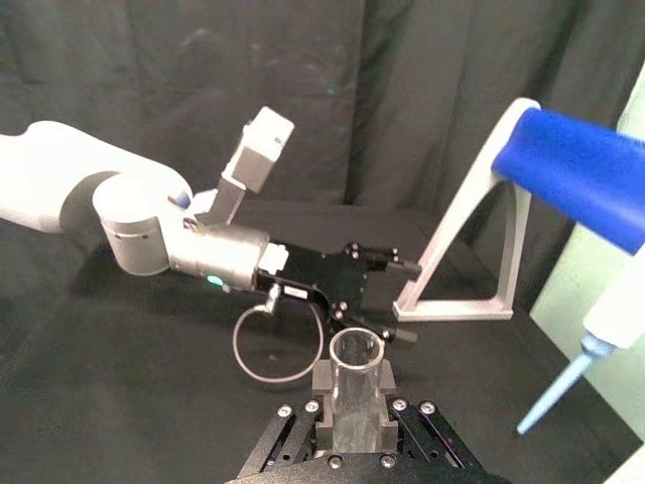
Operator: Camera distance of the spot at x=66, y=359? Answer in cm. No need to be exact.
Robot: about 38 cm
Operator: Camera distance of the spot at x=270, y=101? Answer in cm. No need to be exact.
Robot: about 70 cm
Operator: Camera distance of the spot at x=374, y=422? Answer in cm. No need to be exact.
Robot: about 14 cm
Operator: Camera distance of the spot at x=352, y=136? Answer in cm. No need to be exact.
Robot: about 76 cm
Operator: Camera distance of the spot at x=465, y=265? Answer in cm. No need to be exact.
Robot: about 65 cm
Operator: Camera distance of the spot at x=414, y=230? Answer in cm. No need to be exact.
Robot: about 75 cm
